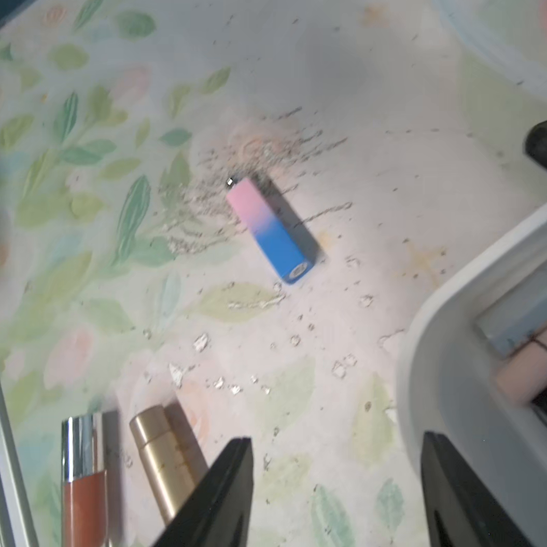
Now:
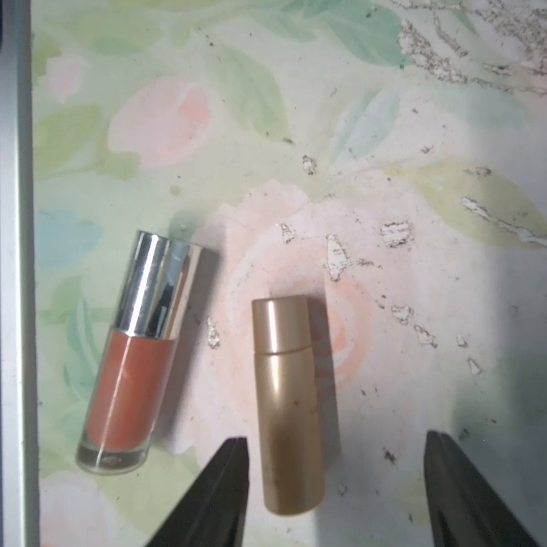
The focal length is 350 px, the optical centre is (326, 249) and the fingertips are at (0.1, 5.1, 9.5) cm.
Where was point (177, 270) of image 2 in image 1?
[89, 431]
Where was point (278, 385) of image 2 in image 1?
[153, 461]
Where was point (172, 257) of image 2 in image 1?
[85, 425]
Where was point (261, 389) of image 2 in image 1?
[147, 470]
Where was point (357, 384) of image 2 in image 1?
[211, 438]
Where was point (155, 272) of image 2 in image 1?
[77, 438]
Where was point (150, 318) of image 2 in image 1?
[78, 464]
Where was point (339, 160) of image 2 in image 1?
[160, 322]
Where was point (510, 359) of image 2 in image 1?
[282, 373]
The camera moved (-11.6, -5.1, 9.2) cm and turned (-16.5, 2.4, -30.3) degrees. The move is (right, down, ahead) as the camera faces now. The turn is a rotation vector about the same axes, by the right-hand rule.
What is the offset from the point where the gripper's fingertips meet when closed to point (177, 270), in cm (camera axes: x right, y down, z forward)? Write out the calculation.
Match in image 1: (89, 431)
Lens distortion: small
Corrected for the turn = (89, 431) rotated by (16.5, -2.4, 30.3) degrees = (47, 185)
Shift in x = 47 - 177 = -130 px
Pixels from centre = 47 - 326 = -279 px
Depth = (focal length · move right - pixels from centre · move ahead) / shift = (350 · (-11.6) - (-279) · 9.2) / (-130) = (-4060 - (-2566.8)) / (-130) = -1493.2 / (-130) = 11.5 cm
Right of the camera = (x - centre x) · depth / focal length = (177 - 326) · 11.5 / 350 = -4.9 cm
Down from the camera = (y - centre y) · depth / focal length = (270 - 249) · 11.5 / 350 = 0.7 cm
From the fingertips = (right, down, depth) - fingertips = (-4.9, 0.7, 11.5) - (0.1, 5.1, 9.5) = (-5.0, -4.4, 2.0) cm
Between the fingers? no
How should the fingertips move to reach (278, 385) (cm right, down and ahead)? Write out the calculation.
Match in image 1: (153, 461)
Lens distortion: small
Corrected for the turn = (153, 461) rotated by (16.5, -2.4, 30.3) degrees = (96, 241)
Shift in x = 96 - 278 = -182 px
Pixels from centre = 96 - 326 = -230 px
Depth = (focal length · move right - pixels from centre · move ahead) / shift = (350 · (-11.6) - (-230) · 9.2) / (-182) = (-4060 - (-2116)) / (-182) = -1944 / (-182) = 10.7 cm
Right of the camera ≈ -1.5 cm
Down from the camera ≈ 3.9 cm
From the fingertips = (right, down, depth) - fingertips = (-1.5, 3.9, 10.7) - (0.1, 5.1, 9.5) = (-1.6, -1.2, 1.2) cm
Between the fingers? no
